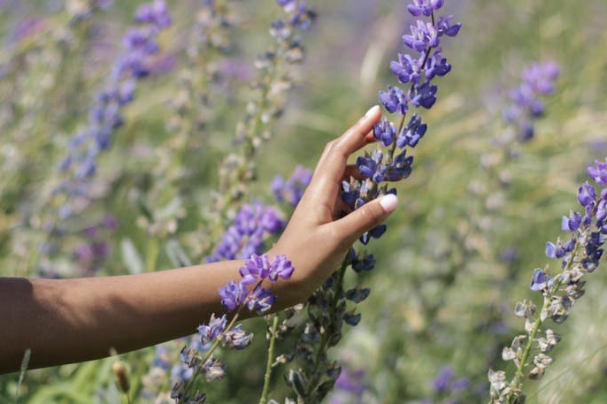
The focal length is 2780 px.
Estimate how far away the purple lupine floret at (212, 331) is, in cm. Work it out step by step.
Edge pixels: (199, 340), (226, 318)
True size ~ 2.7 cm
Size in the image = sqrt((226 - 199)**2 + (340 - 318)**2) = 35 px
Depth = focal length * true size / size in the image = 2780 * 2.7 / 35 = 214.5 cm
